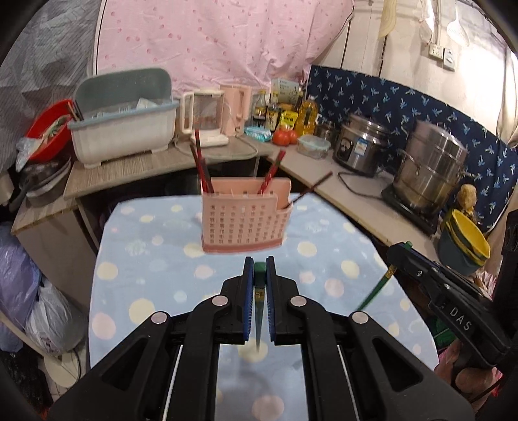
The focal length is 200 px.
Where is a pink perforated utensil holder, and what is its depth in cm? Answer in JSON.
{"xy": [242, 220], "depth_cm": 38.1}
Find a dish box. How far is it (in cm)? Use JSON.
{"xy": [116, 127], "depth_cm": 46.1}
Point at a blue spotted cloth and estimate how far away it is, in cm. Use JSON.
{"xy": [396, 106], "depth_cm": 76.0}
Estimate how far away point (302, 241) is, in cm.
48.8
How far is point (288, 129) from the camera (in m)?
1.039
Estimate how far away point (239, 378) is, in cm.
21.7
